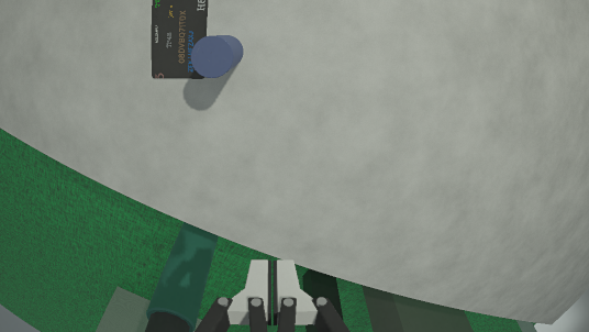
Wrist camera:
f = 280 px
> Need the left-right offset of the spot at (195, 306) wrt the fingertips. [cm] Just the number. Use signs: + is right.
-13.6
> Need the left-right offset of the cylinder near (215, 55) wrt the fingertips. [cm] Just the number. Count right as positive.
-3.9
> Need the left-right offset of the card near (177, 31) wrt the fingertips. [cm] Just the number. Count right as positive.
-8.5
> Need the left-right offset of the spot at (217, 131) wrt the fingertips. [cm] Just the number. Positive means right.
-5.4
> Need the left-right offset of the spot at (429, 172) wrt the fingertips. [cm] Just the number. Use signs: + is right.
17.6
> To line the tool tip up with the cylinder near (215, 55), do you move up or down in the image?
up
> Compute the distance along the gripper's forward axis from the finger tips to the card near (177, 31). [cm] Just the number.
14.7
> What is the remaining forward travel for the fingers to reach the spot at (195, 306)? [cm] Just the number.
17.0
